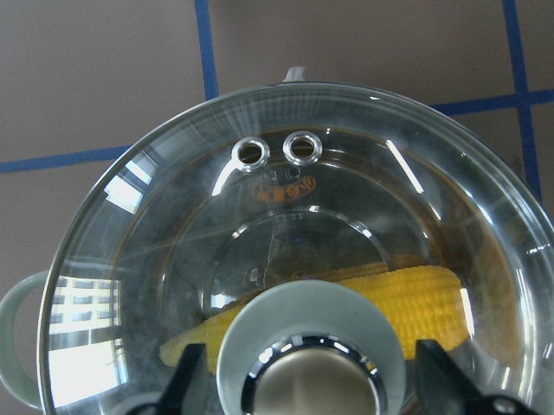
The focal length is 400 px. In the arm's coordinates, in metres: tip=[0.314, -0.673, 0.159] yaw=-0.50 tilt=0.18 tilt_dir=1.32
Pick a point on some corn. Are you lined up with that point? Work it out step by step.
Corn: at (418, 298)
Spot straight below the gripper: (309, 355)
Gap right in the image: about 0.061 m
Gap up in the image: about 0.013 m
Image right, in the arm's axes = (cos(yaw), sin(yaw)) = (cos(-0.50), sin(-0.50)) = (0.878, -0.479)
Image up, in the arm's axes = (-sin(yaw), cos(yaw)) = (0.479, 0.878)
Move = gap right * image right + gap up * image up = 0.061 * (0.878, -0.479) + 0.013 * (0.479, 0.878) = (0.060, -0.018) m
New position = tip + move = (0.314, -0.673) + (0.060, -0.018) = (0.374, -0.691) m
Length of the move = sqrt(0.060^2 + (-0.018)^2) = 0.063 m
Lined up (within 0.02 m)? 0.063 >= 0.02, so no
